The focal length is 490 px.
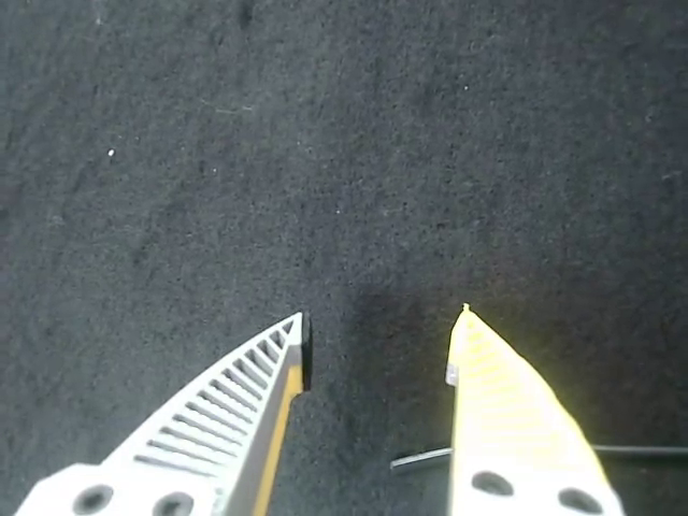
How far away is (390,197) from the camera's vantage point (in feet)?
0.456

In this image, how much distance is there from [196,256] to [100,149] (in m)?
0.050

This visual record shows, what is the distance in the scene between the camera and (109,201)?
0.161 m

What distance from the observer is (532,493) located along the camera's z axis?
0.070 metres

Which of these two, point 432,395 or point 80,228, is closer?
point 432,395

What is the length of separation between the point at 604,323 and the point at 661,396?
0.072 feet

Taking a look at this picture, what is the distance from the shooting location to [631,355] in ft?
0.404

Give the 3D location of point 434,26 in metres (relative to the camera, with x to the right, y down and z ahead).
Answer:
(0.029, -0.063, 0.138)

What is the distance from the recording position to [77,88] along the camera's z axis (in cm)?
16.6

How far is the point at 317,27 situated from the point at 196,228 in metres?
0.071

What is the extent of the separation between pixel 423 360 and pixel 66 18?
0.164 metres

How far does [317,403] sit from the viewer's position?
0.142 metres

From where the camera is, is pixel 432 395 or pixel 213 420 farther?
pixel 432 395

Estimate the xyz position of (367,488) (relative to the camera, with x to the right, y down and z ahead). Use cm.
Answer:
(1.0, 6.7, 13.8)

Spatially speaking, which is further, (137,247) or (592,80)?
(137,247)

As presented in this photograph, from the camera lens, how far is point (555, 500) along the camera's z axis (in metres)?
0.069

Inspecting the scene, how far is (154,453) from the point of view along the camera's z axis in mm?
79

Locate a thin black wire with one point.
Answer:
(420, 459)
